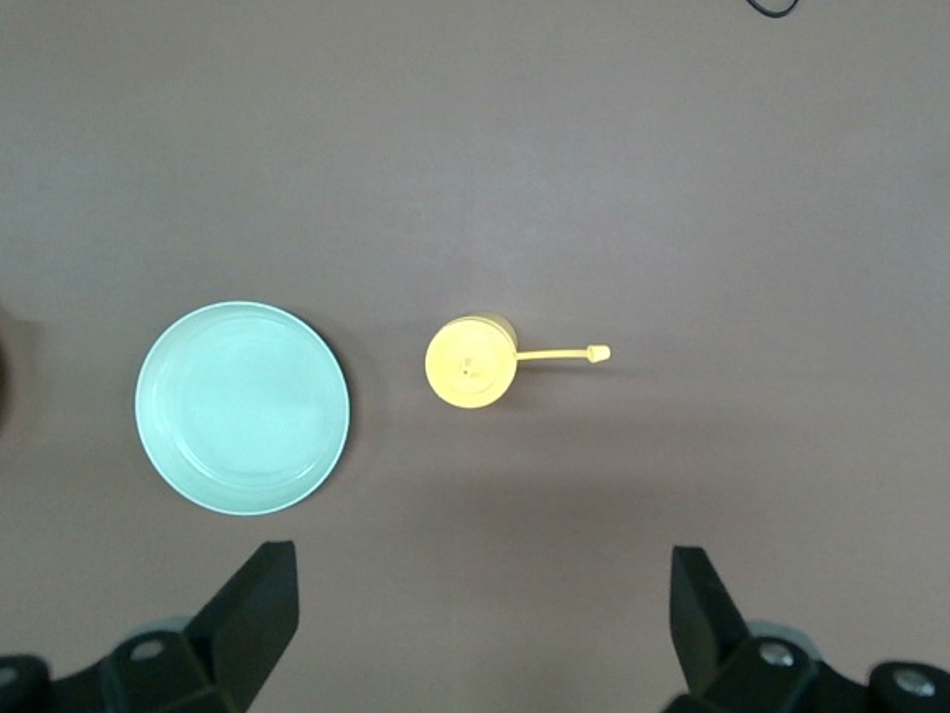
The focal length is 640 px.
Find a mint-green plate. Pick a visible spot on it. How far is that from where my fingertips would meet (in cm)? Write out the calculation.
Where the fingertips would meet: at (489, 562), depth ≈ 16.4 cm
Mint-green plate: at (243, 410), depth ≈ 60.3 cm
Forward = object depth − fingertip depth = 60.3 − 16.4 = 43.9 cm
Right of the fingertips ≈ -26.3 cm
Down from the fingertips ≈ 1.7 cm
Straight-line distance = √(forward² + right² + down²) = √(43.9² + (-26.3)² + 1.7²) = 51.2 cm
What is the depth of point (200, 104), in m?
0.59
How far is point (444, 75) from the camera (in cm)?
58.8
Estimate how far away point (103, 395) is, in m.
0.61
